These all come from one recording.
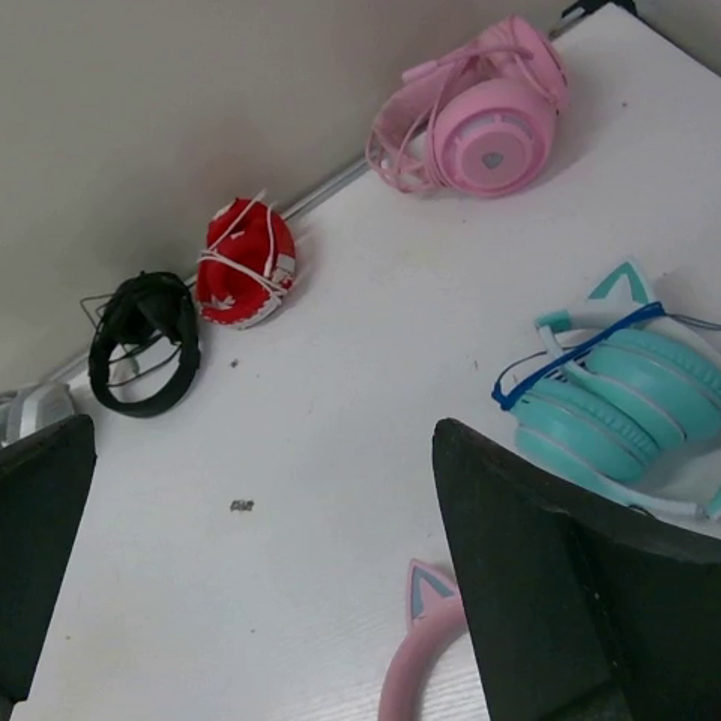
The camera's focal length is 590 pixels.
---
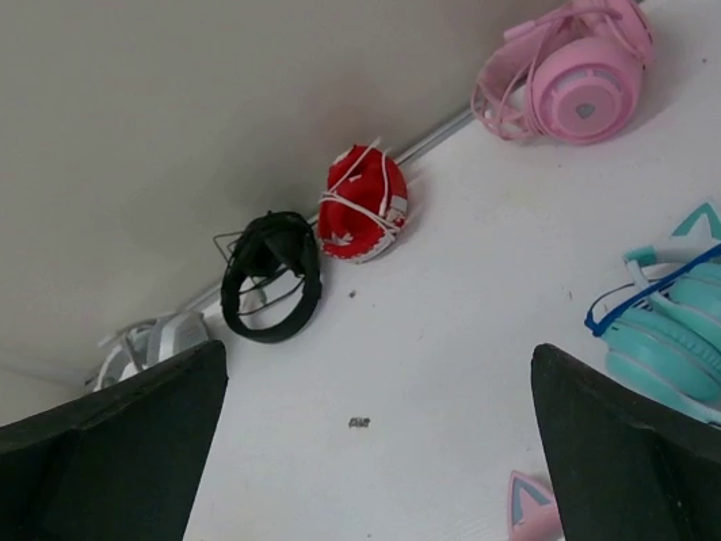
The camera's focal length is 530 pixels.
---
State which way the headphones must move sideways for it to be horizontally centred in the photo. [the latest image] left
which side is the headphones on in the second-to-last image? right
